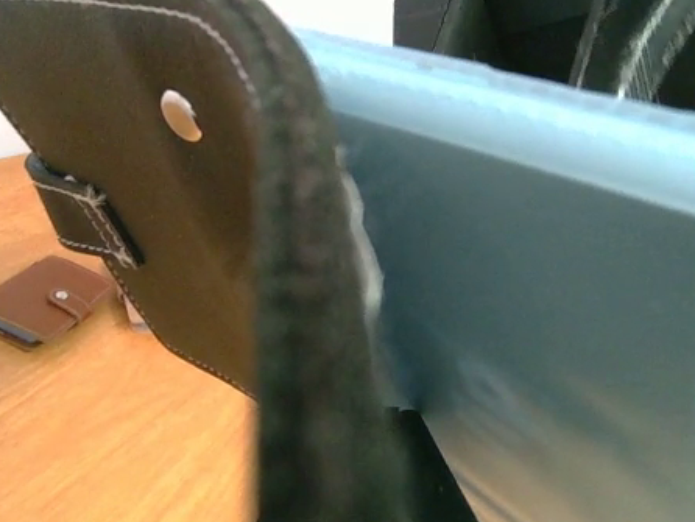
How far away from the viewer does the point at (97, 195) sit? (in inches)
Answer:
4.6 in
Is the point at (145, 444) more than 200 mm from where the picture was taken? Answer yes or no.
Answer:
yes
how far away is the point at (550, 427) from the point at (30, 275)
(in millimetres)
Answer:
587 mm
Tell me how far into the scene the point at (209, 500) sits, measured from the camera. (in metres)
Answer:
0.467 m
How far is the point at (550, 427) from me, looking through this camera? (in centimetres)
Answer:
8.0 cm
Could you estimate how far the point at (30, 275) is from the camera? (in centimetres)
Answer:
57.2 cm
